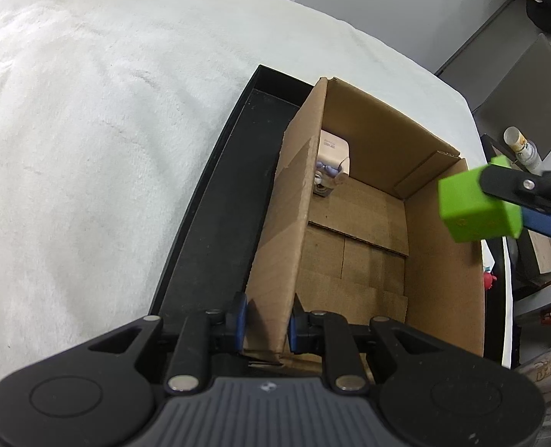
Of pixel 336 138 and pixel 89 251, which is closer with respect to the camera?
pixel 89 251

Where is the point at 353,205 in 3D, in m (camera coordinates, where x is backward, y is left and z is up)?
(-0.253, -0.071, 0.016)

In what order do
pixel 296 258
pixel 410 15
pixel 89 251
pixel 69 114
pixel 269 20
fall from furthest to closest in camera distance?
1. pixel 410 15
2. pixel 269 20
3. pixel 69 114
4. pixel 89 251
5. pixel 296 258

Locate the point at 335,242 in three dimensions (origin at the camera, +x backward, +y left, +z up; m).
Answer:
(-0.235, -0.050, -0.016)

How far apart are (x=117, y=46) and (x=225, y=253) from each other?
0.28 meters

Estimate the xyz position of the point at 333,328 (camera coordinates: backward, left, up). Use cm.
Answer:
(-8.8, -1.9, -3.4)

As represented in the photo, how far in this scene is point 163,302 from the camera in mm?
176

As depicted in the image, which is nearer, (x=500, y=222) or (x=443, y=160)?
(x=500, y=222)

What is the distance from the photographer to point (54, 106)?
19.8 cm

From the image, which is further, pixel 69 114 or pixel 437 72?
pixel 437 72

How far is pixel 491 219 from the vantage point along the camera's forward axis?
0.13 metres

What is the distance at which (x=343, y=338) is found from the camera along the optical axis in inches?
3.17

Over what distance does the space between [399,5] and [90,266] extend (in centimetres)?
154.9

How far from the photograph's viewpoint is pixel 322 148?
213 millimetres

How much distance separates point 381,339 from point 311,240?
15.1 cm

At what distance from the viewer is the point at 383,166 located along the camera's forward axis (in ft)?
0.80

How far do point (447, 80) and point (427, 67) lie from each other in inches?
5.69

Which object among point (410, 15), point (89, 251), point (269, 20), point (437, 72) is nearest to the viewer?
point (89, 251)

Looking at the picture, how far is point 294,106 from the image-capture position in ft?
0.96

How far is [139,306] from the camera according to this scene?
0.17 m

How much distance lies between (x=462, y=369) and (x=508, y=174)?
120 mm

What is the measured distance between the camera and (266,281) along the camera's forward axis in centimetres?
14.9

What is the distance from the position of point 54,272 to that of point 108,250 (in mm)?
45
